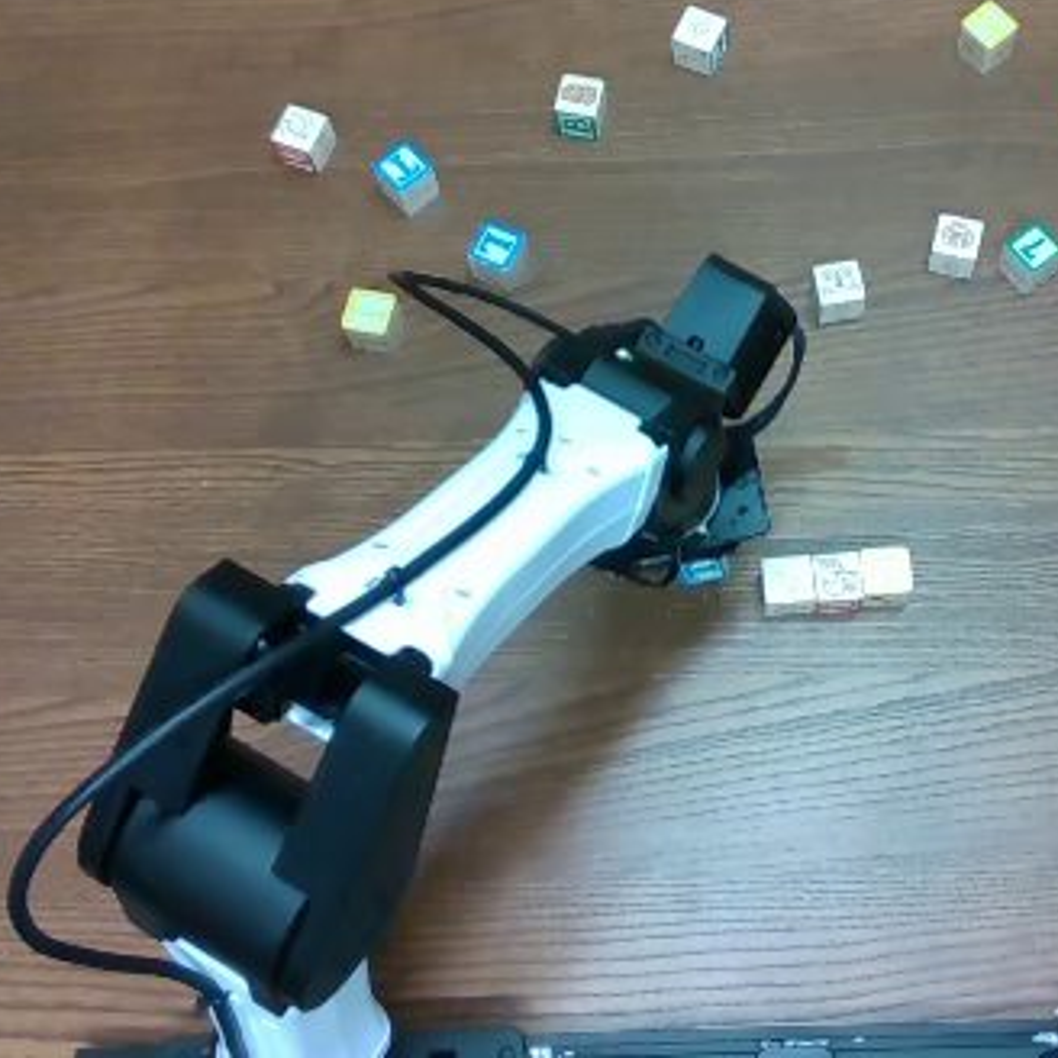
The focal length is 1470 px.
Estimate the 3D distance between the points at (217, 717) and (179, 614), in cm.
3.4
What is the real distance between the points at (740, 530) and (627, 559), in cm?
6.3
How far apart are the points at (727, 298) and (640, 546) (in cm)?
16.5
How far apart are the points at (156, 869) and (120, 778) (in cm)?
3.1
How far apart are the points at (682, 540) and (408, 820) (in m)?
0.328
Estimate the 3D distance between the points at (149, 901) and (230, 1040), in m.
0.153
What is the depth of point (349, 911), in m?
0.463
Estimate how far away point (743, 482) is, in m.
0.800
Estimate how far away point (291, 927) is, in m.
0.459
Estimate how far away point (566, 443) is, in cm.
57.5
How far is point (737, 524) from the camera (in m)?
0.794
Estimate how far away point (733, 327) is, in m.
0.691
